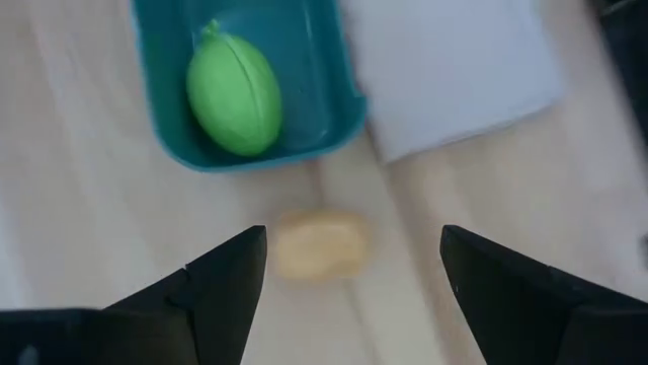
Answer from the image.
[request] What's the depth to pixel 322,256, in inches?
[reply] 7.4
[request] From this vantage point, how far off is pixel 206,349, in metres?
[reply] 0.065
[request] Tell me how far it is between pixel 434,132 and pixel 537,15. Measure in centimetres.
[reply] 12.3
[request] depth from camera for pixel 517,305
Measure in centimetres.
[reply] 7.1
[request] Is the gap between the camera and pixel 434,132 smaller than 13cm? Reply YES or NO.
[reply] NO
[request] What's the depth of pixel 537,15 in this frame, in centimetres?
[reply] 23.5
